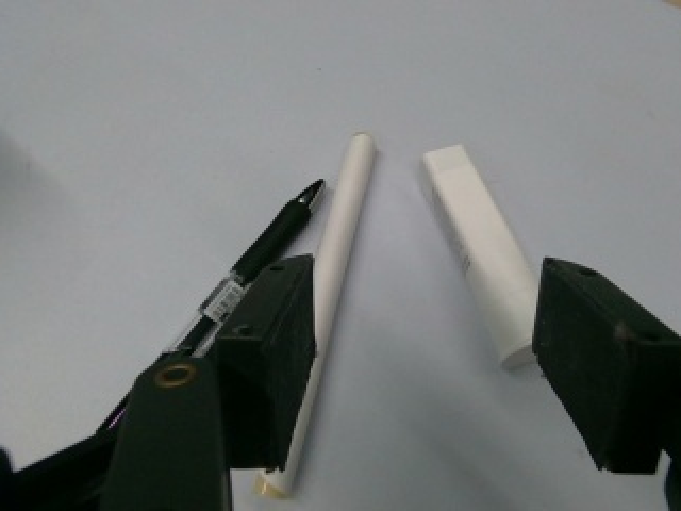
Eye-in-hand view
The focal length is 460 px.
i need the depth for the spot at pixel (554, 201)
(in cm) 19.6 centimetres
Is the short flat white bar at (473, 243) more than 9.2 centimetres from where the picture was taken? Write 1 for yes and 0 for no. 1
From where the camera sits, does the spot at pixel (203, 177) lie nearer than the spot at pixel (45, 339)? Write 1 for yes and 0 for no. 0
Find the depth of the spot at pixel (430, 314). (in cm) 17.4 centimetres
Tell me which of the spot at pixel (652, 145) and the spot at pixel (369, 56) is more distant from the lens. the spot at pixel (369, 56)
